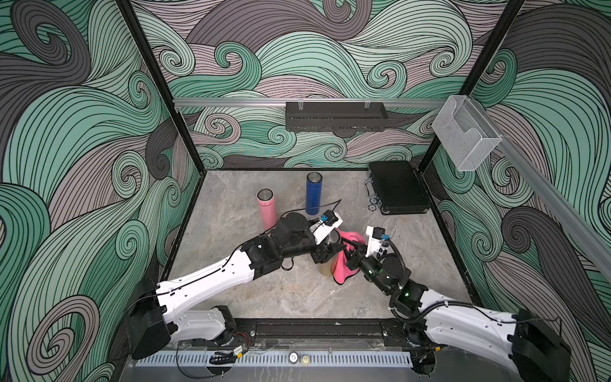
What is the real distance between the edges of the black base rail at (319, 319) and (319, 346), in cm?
7.5
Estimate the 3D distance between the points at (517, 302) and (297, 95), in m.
1.054
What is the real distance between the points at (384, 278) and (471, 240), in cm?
57.0
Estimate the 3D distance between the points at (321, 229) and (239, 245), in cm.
20.4
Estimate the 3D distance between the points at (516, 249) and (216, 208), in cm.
113.6
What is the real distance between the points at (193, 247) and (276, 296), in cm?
40.2
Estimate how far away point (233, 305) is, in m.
0.809
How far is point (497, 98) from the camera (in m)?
0.803
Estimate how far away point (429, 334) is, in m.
0.611
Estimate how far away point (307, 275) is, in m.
0.876
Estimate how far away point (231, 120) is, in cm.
106.8
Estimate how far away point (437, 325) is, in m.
0.609
